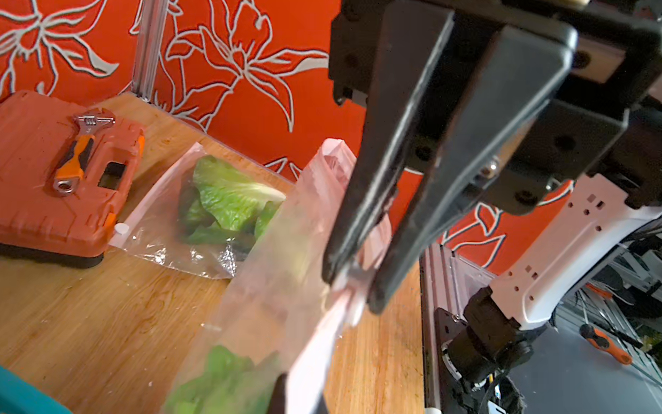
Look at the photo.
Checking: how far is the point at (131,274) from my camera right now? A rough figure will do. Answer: 44cm.
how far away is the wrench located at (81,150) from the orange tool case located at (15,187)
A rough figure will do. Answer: 9cm.
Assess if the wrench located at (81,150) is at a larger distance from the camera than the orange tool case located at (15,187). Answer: Yes.
